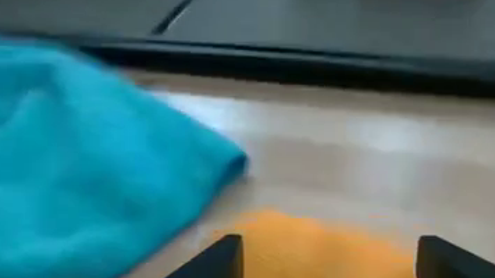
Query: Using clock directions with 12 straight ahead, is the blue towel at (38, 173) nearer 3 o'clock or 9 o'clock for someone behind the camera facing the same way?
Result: 9 o'clock
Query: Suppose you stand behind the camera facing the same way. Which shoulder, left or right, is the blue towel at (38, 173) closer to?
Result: left
